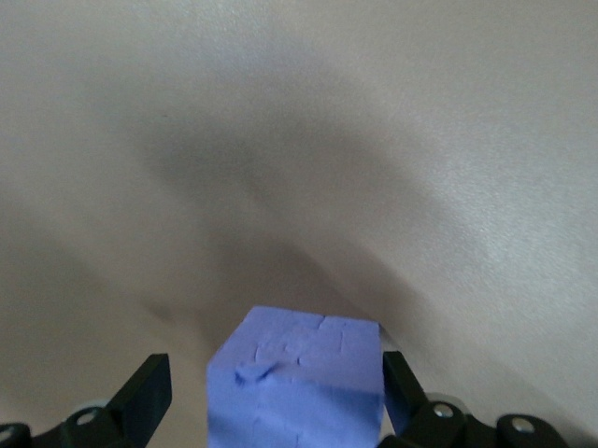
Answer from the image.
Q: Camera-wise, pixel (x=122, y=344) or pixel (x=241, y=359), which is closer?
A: pixel (x=241, y=359)
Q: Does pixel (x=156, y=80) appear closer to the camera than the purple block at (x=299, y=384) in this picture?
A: no
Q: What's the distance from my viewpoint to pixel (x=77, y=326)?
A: approx. 7.9 in
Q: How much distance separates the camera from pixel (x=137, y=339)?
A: approx. 7.7 in
